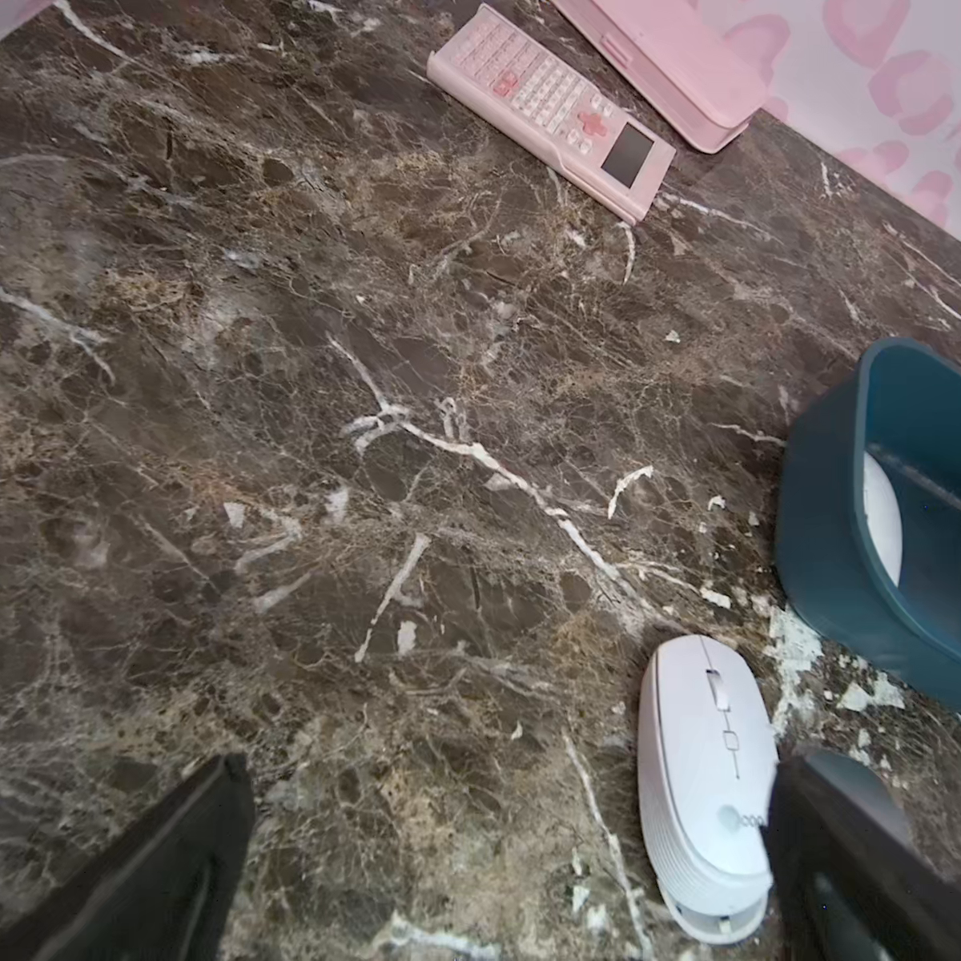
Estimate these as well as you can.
### In which lateral direction, left or right, does the white mouse at (x=705, y=781) sit relative to the gripper?
right

### How much does the wrist need to advance for the fingertips to be even with the white mouse at (x=705, y=781) (cm)? Round it. Leave out the unit.
8

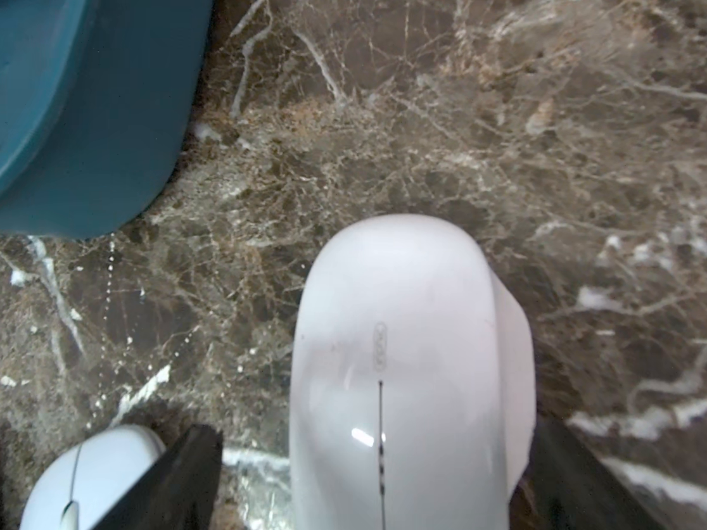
### How much does the wrist need to advance for the fingertips to be even with the white mouse at (x=410, y=351) (cm)? Round it. Leave out the unit.
2

